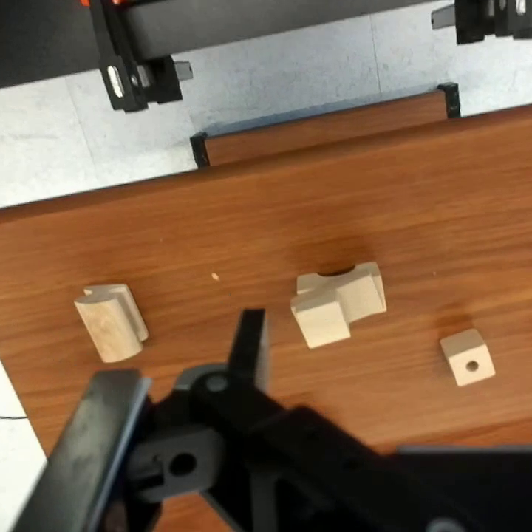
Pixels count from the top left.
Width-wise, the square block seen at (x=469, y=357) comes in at 3.2 centimetres.
